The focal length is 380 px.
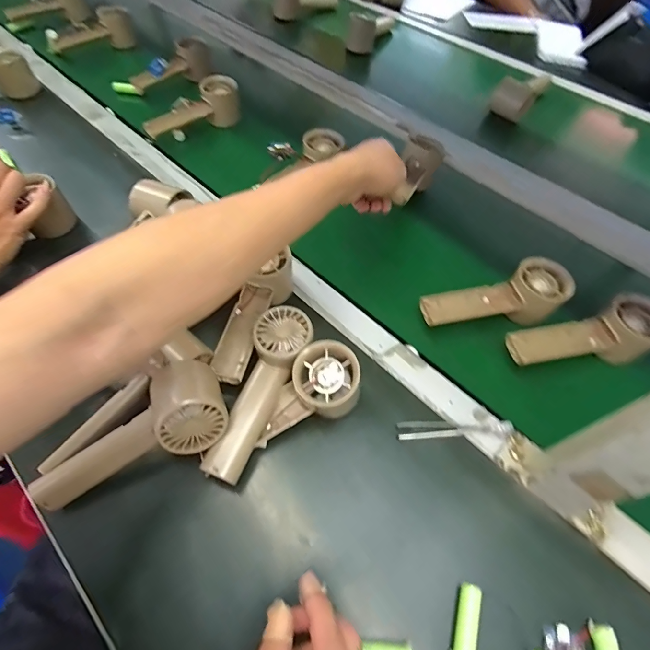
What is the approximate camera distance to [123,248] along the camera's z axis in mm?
216

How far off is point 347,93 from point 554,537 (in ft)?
2.51

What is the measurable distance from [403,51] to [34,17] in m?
0.80

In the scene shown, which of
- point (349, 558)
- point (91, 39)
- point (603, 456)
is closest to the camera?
point (603, 456)

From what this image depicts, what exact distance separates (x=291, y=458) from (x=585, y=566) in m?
0.25

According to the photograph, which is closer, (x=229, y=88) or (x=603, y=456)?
(x=603, y=456)

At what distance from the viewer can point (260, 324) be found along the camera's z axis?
1.147 feet

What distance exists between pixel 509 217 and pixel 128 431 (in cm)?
106.2

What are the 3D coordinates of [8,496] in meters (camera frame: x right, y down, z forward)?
(-0.566, 0.307, 0.677)

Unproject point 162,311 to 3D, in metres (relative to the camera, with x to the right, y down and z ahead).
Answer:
(-0.099, -0.008, 0.229)

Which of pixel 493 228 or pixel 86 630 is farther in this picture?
pixel 493 228

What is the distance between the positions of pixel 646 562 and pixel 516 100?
2.166 feet

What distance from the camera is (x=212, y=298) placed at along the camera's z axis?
0.842 ft

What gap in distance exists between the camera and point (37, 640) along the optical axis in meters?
0.40

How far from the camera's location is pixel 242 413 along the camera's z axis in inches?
12.93

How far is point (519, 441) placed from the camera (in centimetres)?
34.8

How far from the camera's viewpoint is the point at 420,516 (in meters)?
0.34

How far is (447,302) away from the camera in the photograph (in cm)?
40.9

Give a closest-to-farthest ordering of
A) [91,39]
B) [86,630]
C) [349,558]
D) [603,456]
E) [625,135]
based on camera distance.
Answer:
1. [603,456]
2. [349,558]
3. [86,630]
4. [91,39]
5. [625,135]

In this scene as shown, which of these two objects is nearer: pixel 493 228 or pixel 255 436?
pixel 255 436

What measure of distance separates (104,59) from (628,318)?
3.303 feet

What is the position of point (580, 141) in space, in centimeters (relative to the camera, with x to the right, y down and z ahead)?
(74.3, -53.4, 110.1)

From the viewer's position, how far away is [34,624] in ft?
1.34
